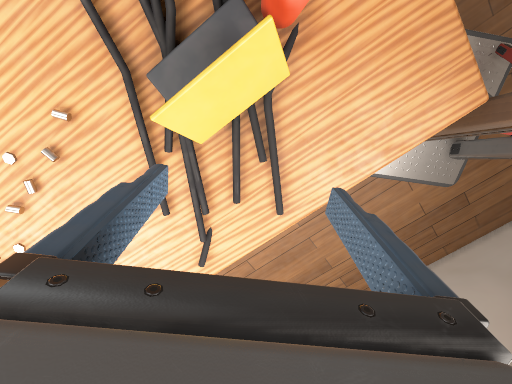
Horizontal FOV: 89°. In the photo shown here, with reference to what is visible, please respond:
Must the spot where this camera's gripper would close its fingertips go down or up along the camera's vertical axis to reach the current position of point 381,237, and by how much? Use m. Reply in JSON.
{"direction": "down", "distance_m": 0.026}

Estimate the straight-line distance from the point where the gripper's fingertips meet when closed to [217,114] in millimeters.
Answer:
254

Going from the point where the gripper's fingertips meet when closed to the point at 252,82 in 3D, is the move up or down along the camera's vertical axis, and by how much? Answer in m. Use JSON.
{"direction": "up", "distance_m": 0.166}

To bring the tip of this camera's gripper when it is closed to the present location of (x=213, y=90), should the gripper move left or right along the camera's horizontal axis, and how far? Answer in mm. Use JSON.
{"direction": "left", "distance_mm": 55}

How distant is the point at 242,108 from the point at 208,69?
5.03 inches

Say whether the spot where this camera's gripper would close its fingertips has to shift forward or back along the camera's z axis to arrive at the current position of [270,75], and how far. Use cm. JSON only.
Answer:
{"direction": "forward", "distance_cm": 20.0}

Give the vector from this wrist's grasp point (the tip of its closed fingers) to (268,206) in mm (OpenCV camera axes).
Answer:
(33, 34, 370)

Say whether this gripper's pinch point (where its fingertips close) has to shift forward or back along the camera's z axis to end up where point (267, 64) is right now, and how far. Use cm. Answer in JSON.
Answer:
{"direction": "forward", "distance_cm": 17.1}

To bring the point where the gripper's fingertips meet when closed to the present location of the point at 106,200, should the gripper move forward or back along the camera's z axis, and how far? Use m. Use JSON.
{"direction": "back", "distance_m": 0.077}

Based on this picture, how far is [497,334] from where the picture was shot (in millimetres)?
1138

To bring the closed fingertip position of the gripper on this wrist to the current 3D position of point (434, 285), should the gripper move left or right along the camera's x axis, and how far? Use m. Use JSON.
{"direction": "right", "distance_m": 0.077}

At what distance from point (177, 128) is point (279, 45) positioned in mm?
188

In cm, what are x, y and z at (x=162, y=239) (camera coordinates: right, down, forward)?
(-21.7, 11.0, 60.3)

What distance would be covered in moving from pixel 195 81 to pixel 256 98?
14.0cm

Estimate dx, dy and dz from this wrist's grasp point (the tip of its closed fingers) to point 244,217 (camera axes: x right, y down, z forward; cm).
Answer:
(-2.1, 5.9, 37.9)

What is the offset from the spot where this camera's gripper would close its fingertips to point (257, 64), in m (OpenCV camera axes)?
(0.007, -0.178, 0.158)

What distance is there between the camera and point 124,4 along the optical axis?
0.431 metres

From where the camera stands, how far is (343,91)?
49.2 cm

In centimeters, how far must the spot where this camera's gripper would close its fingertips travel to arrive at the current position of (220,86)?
21.8

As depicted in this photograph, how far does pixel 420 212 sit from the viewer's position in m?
1.437
